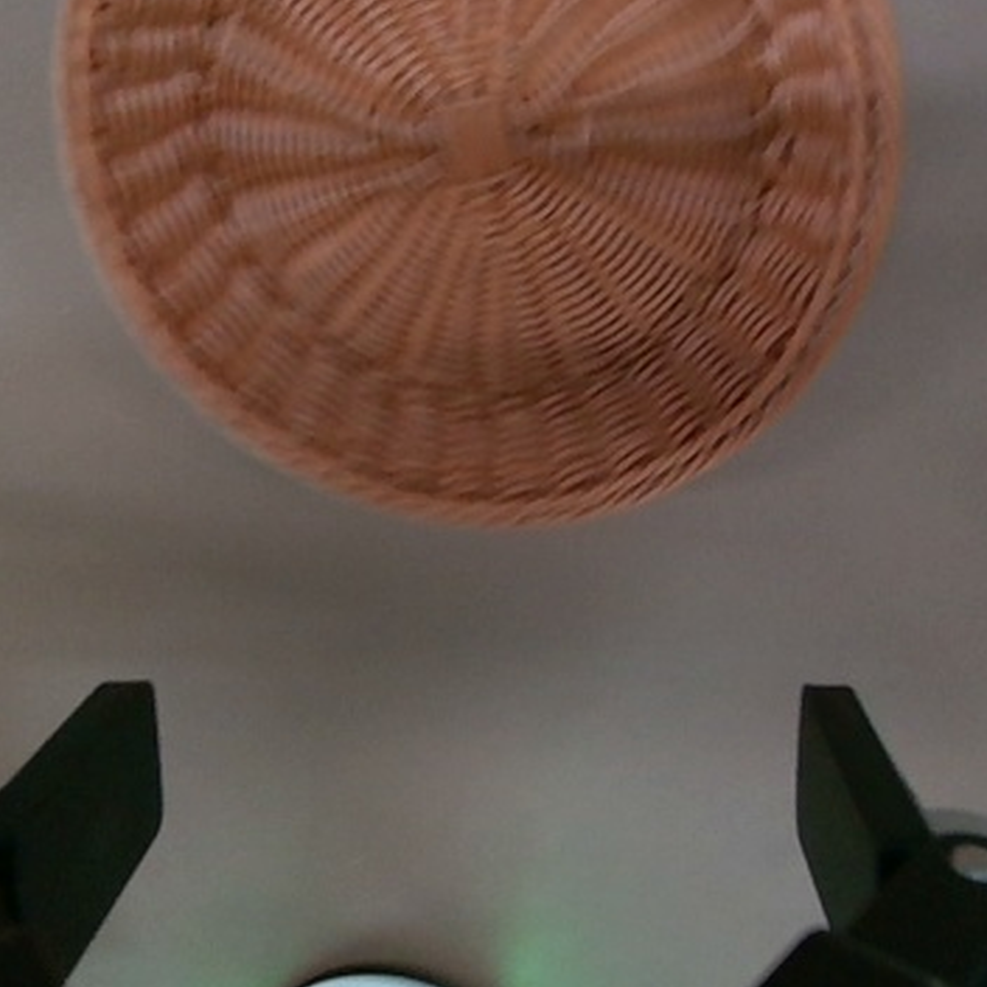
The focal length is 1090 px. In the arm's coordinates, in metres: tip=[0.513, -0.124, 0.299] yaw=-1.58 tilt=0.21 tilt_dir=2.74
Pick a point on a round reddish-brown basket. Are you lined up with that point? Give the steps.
Round reddish-brown basket: pixel (483, 54)
Spot straight below the gripper: (591, 229)
Offset right in the picture ≈ -0.040 m
Offset up in the picture ≈ 0.067 m
Picture right, in the arm's axes = (cos(yaw), sin(yaw)) = (cos(-1.58), sin(-1.58)) = (-0.009, -1.000)
Picture up, in the arm's axes = (-sin(yaw), cos(yaw)) = (1.000, -0.009)
Move = offset right · picture right + offset up · picture up = -0.040 · (-0.009, -1.000) + 0.067 · (1.000, -0.009) = (0.067, 0.039) m
New position = tip + move = (0.513, -0.124) + (0.067, 0.039) = (0.580, -0.085) m
Length of the move = √(0.067² + 0.039²) = 0.078 m
Lined up (within 0.02 m)? 0.078 ≥ 0.02, so no
